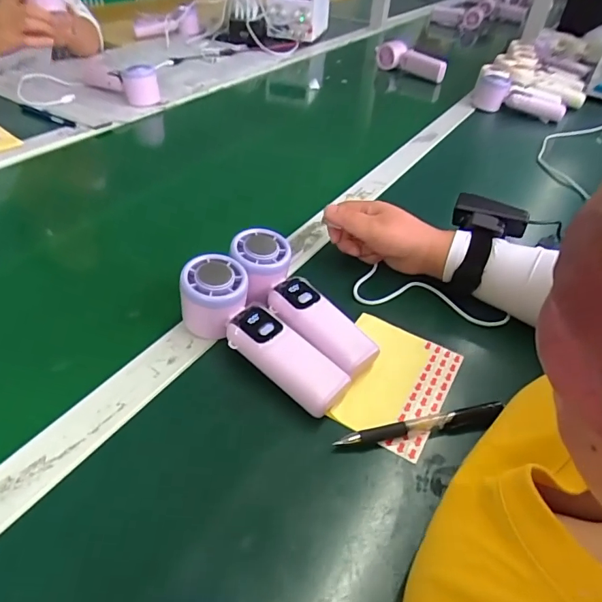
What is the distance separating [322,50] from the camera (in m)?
1.120

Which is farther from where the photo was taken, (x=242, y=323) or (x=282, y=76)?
(x=282, y=76)

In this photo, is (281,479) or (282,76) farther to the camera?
(282,76)

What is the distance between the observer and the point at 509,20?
156.2cm

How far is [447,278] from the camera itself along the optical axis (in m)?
0.454

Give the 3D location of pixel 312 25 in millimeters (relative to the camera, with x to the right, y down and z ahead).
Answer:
(32, -734, 1196)

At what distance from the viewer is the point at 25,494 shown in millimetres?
288

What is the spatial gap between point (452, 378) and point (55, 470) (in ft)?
1.014

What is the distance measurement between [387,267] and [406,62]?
721 millimetres

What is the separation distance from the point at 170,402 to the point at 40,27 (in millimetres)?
709

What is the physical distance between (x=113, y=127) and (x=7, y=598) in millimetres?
672

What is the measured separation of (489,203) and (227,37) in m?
1.010

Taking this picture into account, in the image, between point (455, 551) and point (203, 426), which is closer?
point (455, 551)

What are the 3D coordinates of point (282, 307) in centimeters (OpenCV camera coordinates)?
(-1.6, 0.6, 38.6)

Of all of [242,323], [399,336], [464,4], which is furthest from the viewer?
[464,4]

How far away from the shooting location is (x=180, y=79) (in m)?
0.906

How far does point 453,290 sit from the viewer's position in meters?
0.456

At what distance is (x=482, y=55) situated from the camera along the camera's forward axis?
1.528 metres

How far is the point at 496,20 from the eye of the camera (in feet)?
4.956

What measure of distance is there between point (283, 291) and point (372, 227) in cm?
11.2

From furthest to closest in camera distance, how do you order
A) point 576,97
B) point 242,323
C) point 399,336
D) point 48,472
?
point 576,97 > point 399,336 > point 242,323 > point 48,472

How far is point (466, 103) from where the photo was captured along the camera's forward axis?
2.832 ft

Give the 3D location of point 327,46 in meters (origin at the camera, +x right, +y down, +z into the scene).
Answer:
(0.067, -0.651, 1.148)
